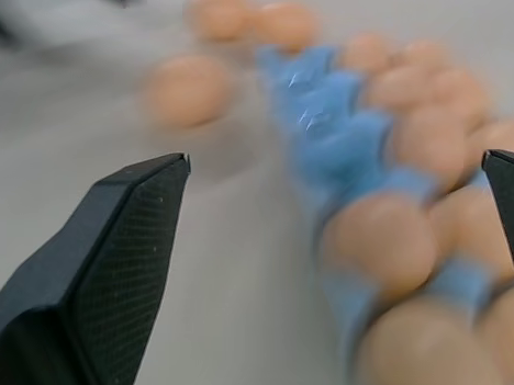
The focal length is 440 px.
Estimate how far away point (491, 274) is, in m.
0.173
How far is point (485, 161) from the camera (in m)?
0.105
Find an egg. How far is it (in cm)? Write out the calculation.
Location: (378, 238)
Endpoints: (337, 214), (433, 267)
Apparent size = √((433 − 337)² + (267 − 214)²) = 110 px
Actual size ≈ 4.3 cm
Distance from the camera = focal length × actual size / apparent size = 440 × 4.3 / 110 = 17.2 cm
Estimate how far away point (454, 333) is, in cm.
13.9
